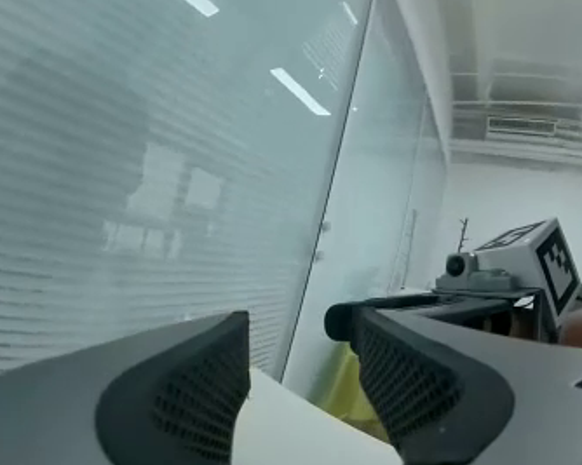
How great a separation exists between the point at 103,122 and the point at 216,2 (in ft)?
1.02

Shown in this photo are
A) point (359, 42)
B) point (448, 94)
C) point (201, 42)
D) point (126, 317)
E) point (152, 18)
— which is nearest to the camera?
point (152, 18)

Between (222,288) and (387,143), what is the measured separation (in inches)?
39.13

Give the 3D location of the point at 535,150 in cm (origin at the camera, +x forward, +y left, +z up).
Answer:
(236.5, -299.1, 87.1)

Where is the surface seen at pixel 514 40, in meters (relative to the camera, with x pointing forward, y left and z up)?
(1.612, -2.190, 1.759)

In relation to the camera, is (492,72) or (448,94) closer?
(492,72)

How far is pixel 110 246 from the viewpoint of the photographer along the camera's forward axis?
38.0 cm

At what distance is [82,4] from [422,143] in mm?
2033

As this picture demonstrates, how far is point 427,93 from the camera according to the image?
66.53 inches

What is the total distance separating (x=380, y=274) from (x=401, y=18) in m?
1.44

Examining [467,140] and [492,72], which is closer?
[492,72]

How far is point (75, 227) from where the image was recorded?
33.0 centimetres

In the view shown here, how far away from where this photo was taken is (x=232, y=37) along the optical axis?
42.5 centimetres

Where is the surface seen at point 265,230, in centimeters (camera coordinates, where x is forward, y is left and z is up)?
(64.7, 6.2, 0.3)

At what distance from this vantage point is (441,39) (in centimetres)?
190.3

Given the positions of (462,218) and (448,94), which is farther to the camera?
(462,218)

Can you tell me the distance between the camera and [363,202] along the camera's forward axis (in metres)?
1.04

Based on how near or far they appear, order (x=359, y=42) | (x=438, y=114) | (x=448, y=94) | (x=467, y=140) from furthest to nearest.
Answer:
(x=467, y=140), (x=448, y=94), (x=438, y=114), (x=359, y=42)

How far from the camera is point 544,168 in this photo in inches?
101.40

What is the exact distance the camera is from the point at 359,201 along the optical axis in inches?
39.54

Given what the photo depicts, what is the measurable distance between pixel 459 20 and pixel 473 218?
2.39 meters

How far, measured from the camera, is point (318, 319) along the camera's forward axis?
924 mm

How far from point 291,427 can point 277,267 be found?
0.38 meters
